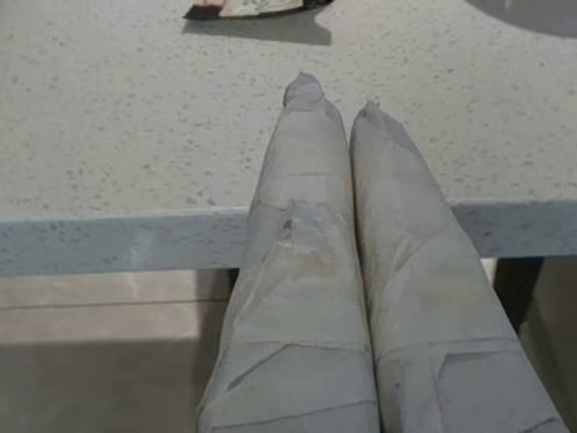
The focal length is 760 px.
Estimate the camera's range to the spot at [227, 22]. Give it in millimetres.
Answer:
439 millimetres
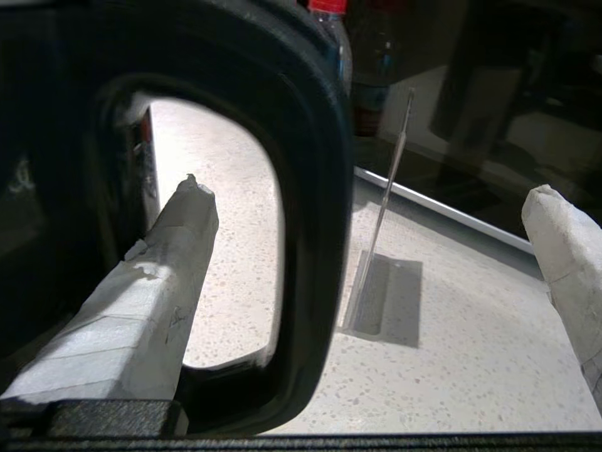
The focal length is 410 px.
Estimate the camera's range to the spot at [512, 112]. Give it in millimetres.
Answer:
315 millimetres
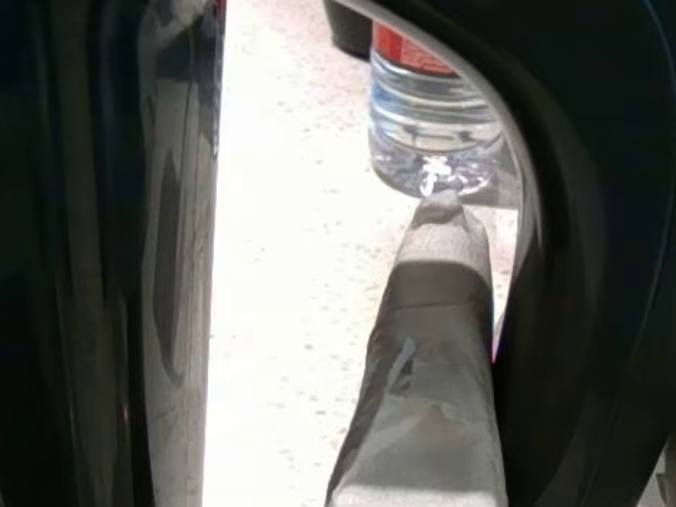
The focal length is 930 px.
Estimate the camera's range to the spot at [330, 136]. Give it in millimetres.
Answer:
468 millimetres
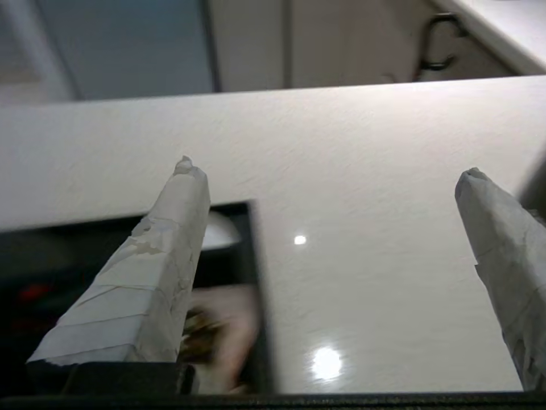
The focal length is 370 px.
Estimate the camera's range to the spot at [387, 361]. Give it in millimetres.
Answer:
285 millimetres
